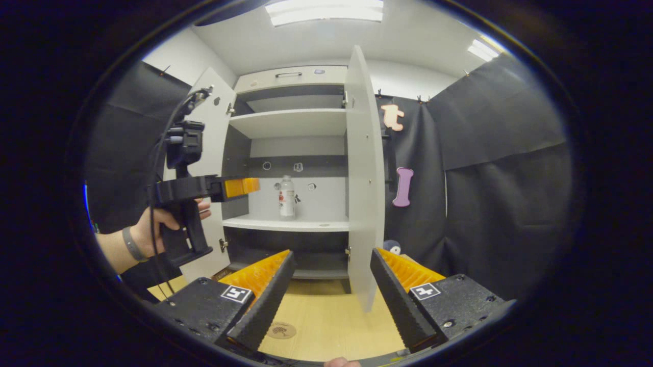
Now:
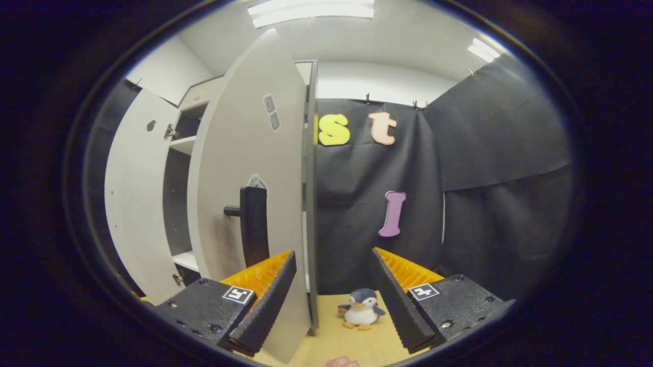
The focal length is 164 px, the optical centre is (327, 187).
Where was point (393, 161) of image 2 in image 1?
[402, 144]
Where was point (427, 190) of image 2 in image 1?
[431, 169]
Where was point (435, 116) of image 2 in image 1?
[437, 108]
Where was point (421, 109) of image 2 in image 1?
[424, 102]
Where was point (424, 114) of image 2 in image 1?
[427, 107]
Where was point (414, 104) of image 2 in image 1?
[418, 98]
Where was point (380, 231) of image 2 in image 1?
[394, 201]
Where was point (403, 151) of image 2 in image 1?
[410, 136]
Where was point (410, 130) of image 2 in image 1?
[415, 119]
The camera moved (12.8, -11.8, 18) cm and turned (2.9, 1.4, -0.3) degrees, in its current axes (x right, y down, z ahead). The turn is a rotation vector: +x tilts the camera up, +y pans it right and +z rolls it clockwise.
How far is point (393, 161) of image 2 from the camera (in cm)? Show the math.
Match in image 1: (402, 144)
Lens distortion: too large to triangulate
Depth ≈ 94.6 cm
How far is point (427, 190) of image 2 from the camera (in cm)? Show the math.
Match in image 1: (431, 169)
Lens distortion: too large to triangulate
Depth ≈ 87.9 cm
